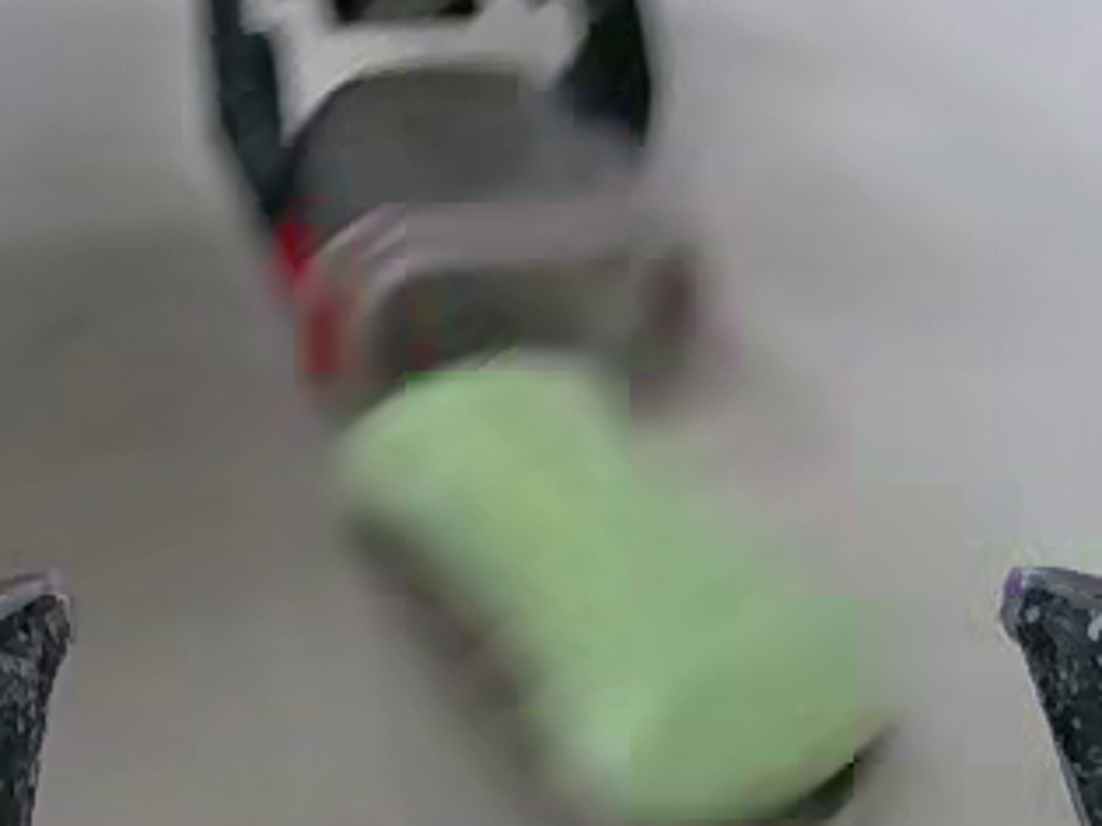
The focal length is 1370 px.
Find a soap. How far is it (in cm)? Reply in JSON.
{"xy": [620, 610], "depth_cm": 18.7}
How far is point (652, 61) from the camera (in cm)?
28.8
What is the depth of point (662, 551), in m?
0.194
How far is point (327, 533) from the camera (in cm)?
23.5
